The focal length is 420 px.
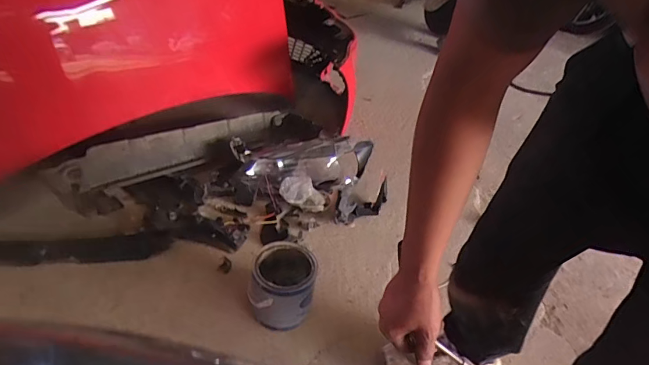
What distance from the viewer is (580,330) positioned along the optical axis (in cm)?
119.3

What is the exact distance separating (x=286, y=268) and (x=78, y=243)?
57.7 cm

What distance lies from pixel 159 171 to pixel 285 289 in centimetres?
68.0

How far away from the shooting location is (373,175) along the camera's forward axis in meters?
1.582

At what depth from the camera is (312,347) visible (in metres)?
1.017

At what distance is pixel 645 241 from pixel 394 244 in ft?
2.857

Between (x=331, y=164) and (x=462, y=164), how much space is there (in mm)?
1058

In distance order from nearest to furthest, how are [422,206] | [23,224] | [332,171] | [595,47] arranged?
[422,206], [595,47], [23,224], [332,171]

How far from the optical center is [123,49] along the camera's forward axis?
79.19 inches

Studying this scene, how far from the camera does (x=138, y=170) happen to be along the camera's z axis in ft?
4.374

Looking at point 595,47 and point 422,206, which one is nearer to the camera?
point 422,206

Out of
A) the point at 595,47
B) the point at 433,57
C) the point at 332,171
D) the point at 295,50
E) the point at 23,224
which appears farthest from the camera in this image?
the point at 433,57

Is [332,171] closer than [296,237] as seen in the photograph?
No

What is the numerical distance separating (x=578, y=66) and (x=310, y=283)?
68.9 cm

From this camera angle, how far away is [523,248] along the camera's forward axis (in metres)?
0.563

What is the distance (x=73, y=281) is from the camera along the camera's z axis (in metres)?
1.068

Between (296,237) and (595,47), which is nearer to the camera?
(595,47)

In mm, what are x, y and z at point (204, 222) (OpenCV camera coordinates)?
(-354, 117, 1235)

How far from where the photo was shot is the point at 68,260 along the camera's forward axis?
1109 mm

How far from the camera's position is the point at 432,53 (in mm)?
2677

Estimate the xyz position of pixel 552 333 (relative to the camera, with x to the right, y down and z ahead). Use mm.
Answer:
(640, 425, 1176)

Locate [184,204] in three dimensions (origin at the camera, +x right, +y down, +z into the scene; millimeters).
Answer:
(-437, 70, 1304)

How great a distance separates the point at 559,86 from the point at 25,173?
1.215 meters
